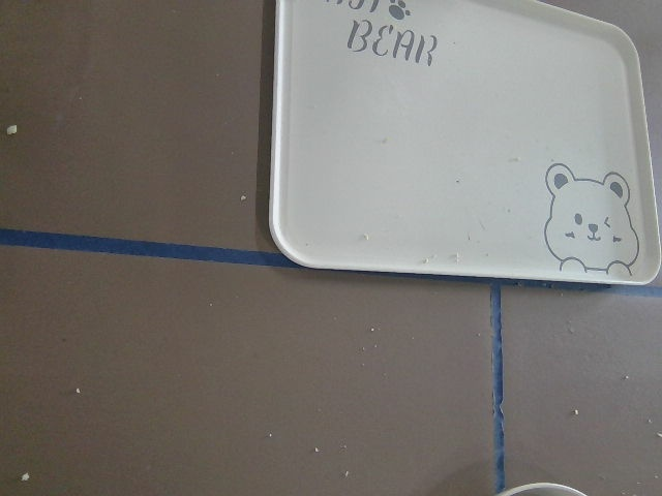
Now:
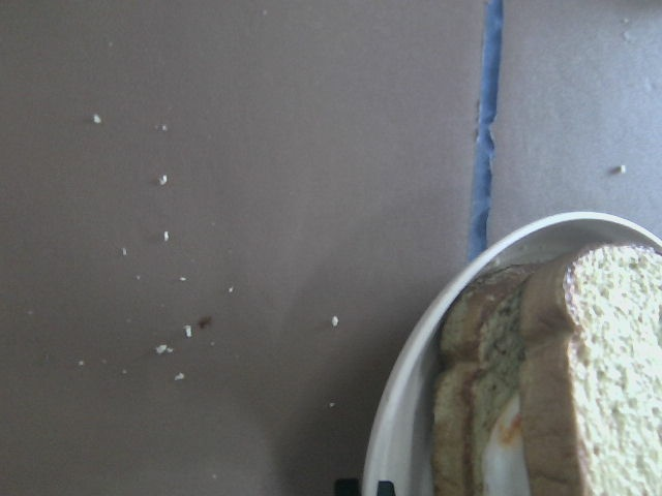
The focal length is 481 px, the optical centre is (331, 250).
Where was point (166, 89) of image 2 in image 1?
[345, 427]
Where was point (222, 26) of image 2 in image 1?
[367, 387]
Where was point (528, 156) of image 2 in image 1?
[522, 417]
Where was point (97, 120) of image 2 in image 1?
[317, 450]
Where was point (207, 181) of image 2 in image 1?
[366, 470]
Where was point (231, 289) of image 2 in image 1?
out of view
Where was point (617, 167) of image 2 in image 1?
[573, 411]
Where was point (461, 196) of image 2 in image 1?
[488, 449]
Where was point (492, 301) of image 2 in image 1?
out of view
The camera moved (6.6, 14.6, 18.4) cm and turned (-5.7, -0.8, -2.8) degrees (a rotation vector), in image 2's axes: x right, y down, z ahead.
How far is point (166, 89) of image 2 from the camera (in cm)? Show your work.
Match in image 1: (345, 427)
Lens distortion: small
With the camera's turn undone = (345, 427) rotated by (5.7, 0.8, 2.8) degrees = (344, 375)
Parallax in y = 375 - 89 = 286 px
Pixels from centre = 375 - 250 = 125 px
Depth = (focal length · move down - pixels from centre · move ahead) / parallax = (481 · 14.6 - 125 · 18.4) / 286 = (7022.6 - 2300) / 286 = 4722.6 / 286 = 16.5 cm
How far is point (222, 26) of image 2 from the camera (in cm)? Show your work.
Match in image 1: (367, 387)
Lens distortion: small
With the camera's turn undone = (367, 387) rotated by (5.7, 0.8, 2.8) degrees = (367, 338)
Parallax in y = 338 - 26 = 312 px
Pixels from centre = 338 - 250 = 88 px
Depth = (focal length · move down - pixels from centre · move ahead) / parallax = (481 · 14.6 - 88 · 18.4) / 312 = (7022.6 - 1619.2) / 312 = 5403.4 / 312 = 17.3 cm
